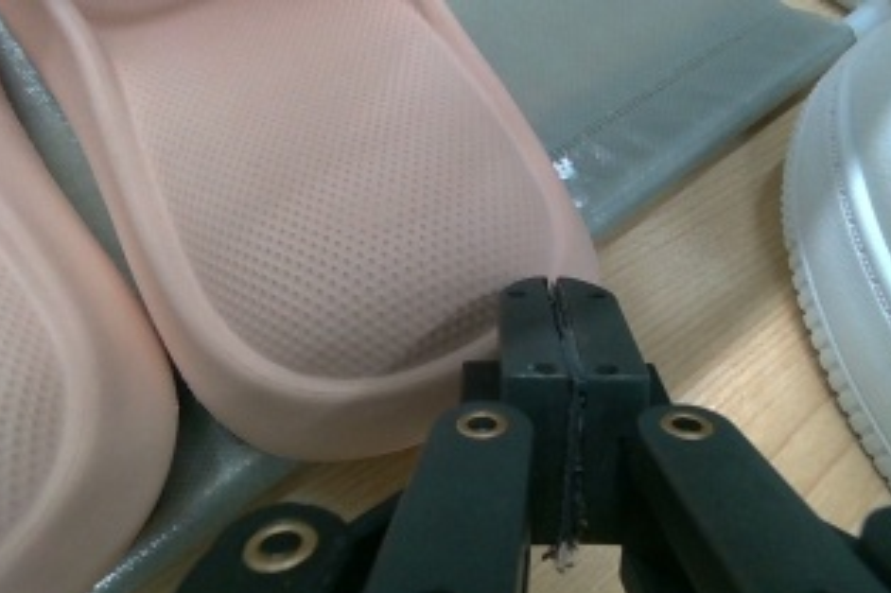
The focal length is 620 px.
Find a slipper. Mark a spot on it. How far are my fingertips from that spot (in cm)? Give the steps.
Where the fingertips would meet: at (565, 351), depth ≈ 11.2 cm
Slipper: at (336, 197), depth ≈ 12.5 cm
Ahead = object depth − fingertip depth = 12.5 − 11.2 = 1.3 cm
Right of the fingertips ≈ -4.5 cm
Down from the fingertips ≈ -3.1 cm
Straight-line distance = √(ahead² + right² + down²) = √(1.3² + (-4.5)² + (-3.1)²) = 5.6 cm
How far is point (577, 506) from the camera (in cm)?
8.2
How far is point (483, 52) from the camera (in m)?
0.19
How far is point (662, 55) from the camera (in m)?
0.20
